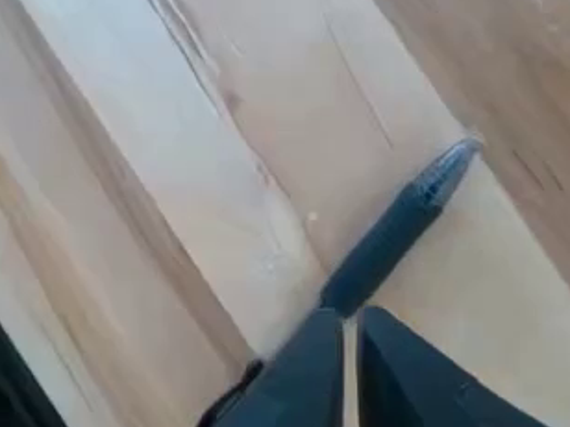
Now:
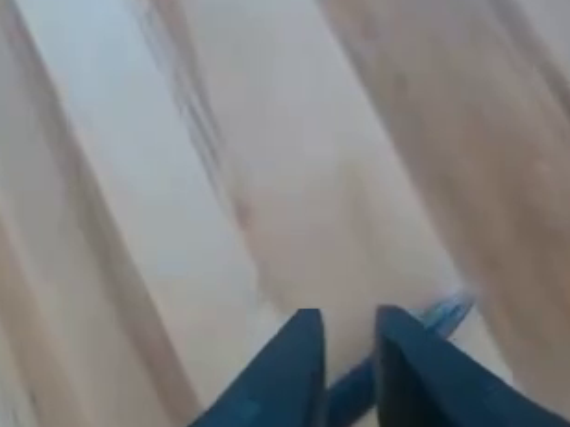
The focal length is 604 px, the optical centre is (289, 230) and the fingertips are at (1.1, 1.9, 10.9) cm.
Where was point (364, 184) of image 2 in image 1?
[348, 44]
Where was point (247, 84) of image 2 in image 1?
out of view
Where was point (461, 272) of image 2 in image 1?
[460, 120]
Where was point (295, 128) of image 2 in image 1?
[270, 1]
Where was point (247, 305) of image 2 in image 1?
[250, 197]
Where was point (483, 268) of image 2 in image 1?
[483, 113]
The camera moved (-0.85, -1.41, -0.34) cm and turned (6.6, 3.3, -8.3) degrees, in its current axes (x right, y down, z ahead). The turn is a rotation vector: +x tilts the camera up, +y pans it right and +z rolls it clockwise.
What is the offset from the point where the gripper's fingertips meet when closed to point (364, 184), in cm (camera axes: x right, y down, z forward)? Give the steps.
Match in image 1: (348, 44)
Lens distortion: small
With the camera's turn undone = (348, 44) rotated by (-6.6, -3.3, 8.3) degrees = (332, 126)
Shift in y = 126 - 184 = -58 px
Pixels from centre = 126 - 230 = -104 px
Depth = (focal length · move down - pixels from centre · move ahead) / shift = (604 · (-1.41) - (-104) · (-0.34)) / (-58) = (-851.64 - 35.36) / (-58) = -887 / (-58) = 15.3 cm
Right of the camera = (x - centre x) · depth / focal length = (364 - 289) · 15.3 / 604 = 1.9 cm
Down from the camera = (y - centre y) · depth / focal length = (184 - 230) · 15.3 / 604 = -1.2 cm
From the fingertips = (right, down, depth) - fingertips = (1.9, -1.2, 15.3) - (1.1, 1.9, 10.9) = (0.8, -3.1, 4.4) cm
Between the fingers? no
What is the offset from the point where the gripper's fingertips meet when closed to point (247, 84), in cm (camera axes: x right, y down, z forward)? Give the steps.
Match in image 1: out of view, so can't triangulate
Depth ≈ 16.9 cm
Right of the camera = (x - centre x) · depth / focal length = (247 - 289) · 16.9 / 604 = -1.2 cm
Down from the camera = (y - centre y) · depth / focal length = (84 - 230) · 16.9 / 604 = -4.1 cm
From the fingertips = (right, down, depth) - fingertips = (-1.2, -4.1, 16.9) - (1.1, 1.9, 10.9) = (-2.3, -6.0, 6.0) cm
Between the fingers? no
